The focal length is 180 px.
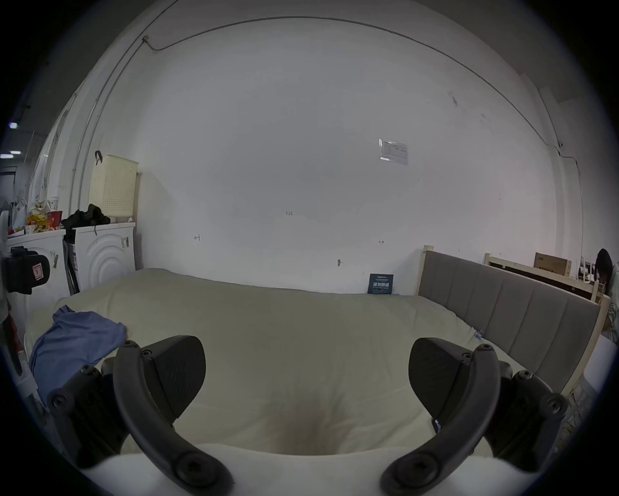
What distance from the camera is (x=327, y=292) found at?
3.845 feet

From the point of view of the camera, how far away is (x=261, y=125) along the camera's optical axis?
1.042m

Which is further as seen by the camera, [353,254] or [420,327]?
[353,254]

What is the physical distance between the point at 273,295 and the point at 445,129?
72.14 inches

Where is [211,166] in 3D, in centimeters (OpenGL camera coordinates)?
(-68.2, 56.6, -107.0)

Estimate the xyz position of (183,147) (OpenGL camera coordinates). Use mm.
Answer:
(-958, 766, -1043)

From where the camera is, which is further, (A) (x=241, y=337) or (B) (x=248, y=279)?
(B) (x=248, y=279)

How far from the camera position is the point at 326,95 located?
39.99 inches

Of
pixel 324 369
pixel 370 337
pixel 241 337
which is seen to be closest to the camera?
pixel 324 369

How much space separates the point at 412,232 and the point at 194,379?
132.8cm

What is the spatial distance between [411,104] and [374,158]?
0.673 meters

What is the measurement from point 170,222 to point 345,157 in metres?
1.332

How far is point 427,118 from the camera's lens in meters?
1.029

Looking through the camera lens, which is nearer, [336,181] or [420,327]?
[420,327]

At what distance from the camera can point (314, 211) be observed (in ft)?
3.664

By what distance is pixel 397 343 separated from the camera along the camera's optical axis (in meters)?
0.556

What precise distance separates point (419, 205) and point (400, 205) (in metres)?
0.162

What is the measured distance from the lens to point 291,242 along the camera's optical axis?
113.5 cm

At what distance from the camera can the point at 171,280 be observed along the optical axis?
37.14 inches

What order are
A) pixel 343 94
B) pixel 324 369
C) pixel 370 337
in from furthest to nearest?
pixel 343 94 → pixel 370 337 → pixel 324 369

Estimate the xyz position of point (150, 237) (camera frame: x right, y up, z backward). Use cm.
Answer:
(-129.2, 8.6, -111.8)

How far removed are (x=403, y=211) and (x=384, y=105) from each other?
0.828 m

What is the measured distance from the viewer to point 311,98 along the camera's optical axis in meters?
1.019
